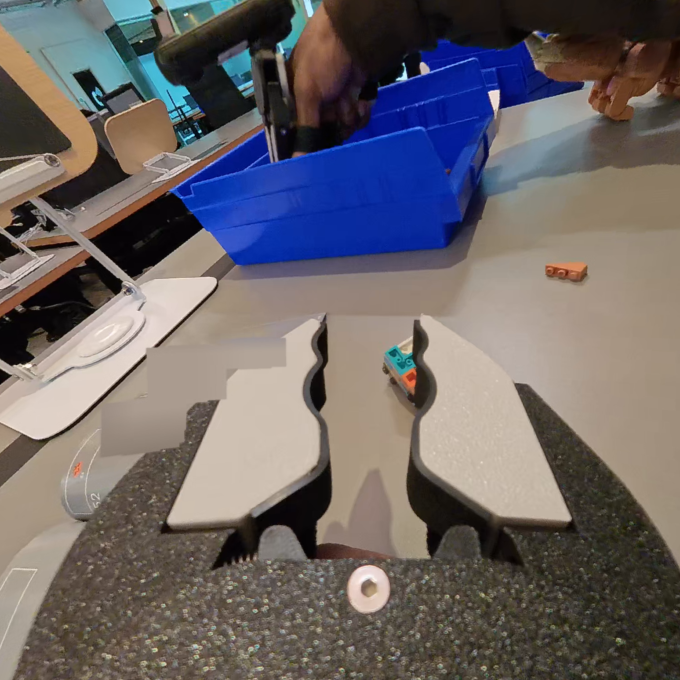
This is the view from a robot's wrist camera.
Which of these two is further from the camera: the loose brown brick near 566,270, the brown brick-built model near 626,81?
The brown brick-built model
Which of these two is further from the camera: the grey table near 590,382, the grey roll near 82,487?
The grey roll
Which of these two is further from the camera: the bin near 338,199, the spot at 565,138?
The spot at 565,138
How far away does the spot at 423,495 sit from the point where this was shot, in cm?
7.0 cm
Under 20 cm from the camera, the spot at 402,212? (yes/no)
No
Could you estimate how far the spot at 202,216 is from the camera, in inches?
15.9 in
